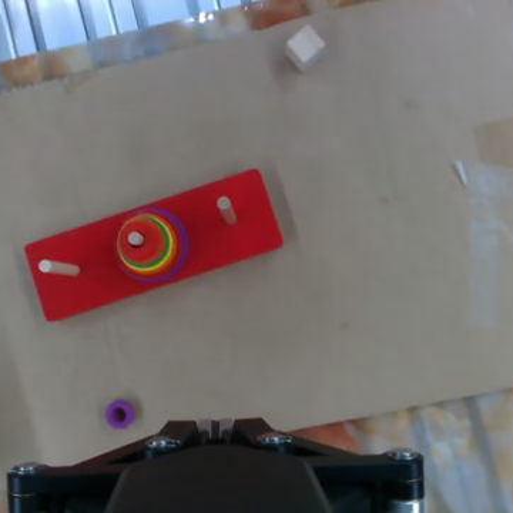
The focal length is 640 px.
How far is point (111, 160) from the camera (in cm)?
48.2
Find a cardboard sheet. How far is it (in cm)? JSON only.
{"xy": [415, 257], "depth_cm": 46.2}
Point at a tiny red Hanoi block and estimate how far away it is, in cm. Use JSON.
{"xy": [140, 237], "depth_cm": 40.4}
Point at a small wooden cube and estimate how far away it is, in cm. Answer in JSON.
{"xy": [305, 52], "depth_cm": 45.6}
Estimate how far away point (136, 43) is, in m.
0.49
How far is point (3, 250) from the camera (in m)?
0.48
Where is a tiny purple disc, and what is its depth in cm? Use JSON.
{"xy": [120, 413], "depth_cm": 47.3}
